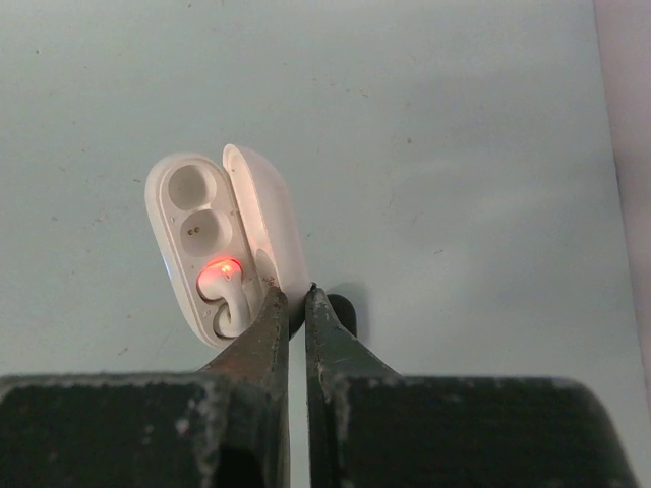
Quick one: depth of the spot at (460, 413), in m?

0.034 m

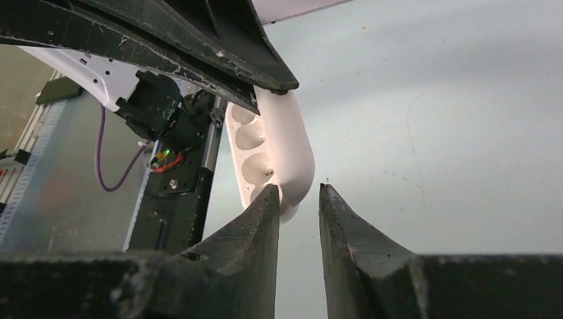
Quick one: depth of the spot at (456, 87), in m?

0.455 m

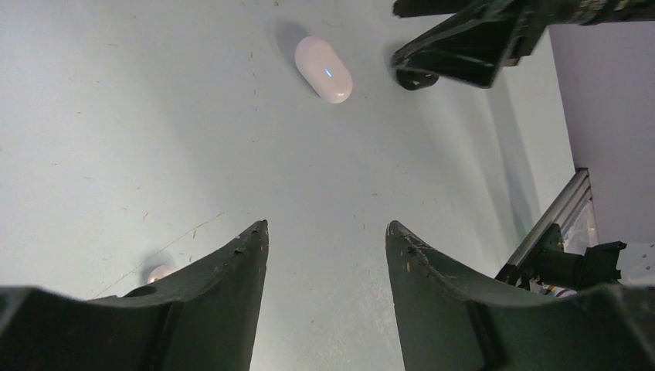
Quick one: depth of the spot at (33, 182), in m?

0.203 m

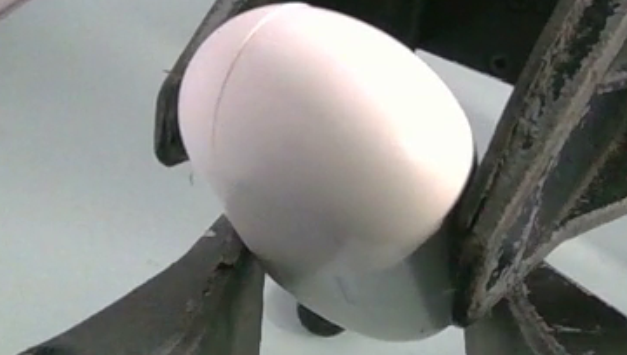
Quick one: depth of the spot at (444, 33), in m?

0.161 m

